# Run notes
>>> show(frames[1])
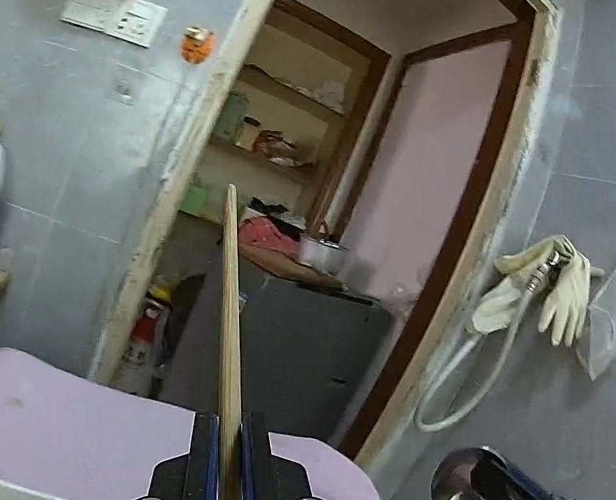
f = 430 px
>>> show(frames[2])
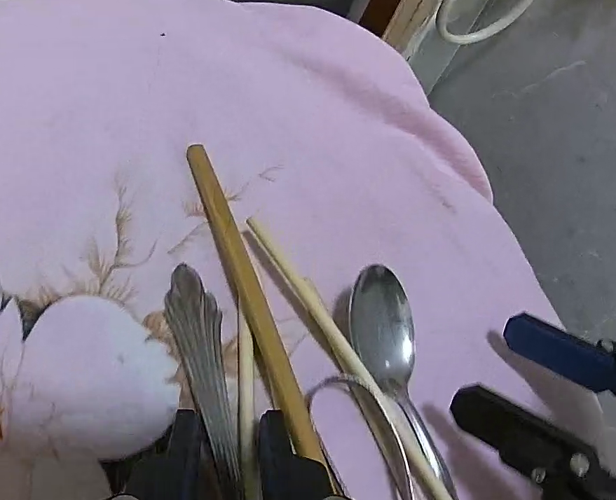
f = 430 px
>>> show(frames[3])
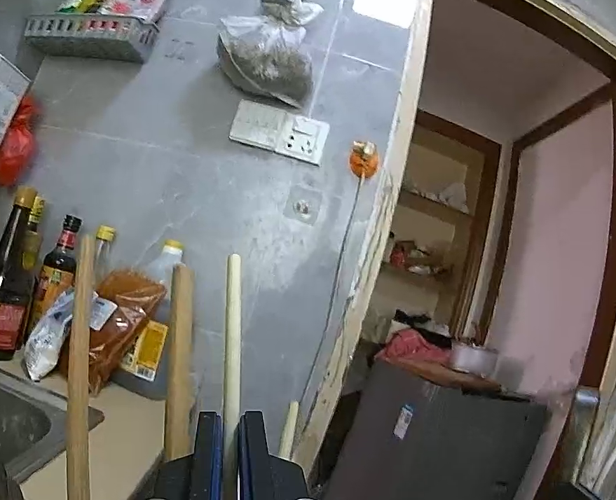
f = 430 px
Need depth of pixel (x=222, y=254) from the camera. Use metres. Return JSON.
{"value_m": 0.74}
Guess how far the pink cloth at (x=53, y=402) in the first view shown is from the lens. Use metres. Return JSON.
{"value_m": 0.36}
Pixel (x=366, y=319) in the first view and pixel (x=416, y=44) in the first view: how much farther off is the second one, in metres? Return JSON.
{"value_m": 0.62}
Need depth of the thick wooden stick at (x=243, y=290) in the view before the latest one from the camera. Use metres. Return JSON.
{"value_m": 0.15}
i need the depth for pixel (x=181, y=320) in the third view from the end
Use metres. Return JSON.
{"value_m": 1.68}
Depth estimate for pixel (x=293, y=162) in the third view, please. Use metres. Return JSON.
{"value_m": 0.77}
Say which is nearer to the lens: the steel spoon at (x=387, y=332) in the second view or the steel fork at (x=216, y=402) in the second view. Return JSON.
{"value": "steel fork"}
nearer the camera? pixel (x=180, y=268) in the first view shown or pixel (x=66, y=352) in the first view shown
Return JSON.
{"value": "pixel (x=66, y=352) in the first view shown"}
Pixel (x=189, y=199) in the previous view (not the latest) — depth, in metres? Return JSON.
{"value_m": 0.16}
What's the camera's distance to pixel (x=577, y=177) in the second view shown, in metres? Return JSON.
{"value_m": 0.65}
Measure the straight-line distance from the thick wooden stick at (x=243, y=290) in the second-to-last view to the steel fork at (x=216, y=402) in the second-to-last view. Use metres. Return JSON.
{"value_m": 0.04}
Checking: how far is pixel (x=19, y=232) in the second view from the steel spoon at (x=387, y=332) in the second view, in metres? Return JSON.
{"value_m": 0.13}
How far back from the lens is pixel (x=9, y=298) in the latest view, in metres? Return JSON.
{"value_m": 0.51}
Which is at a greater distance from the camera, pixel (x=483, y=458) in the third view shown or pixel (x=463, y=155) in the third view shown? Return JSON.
{"value": "pixel (x=463, y=155) in the third view shown"}
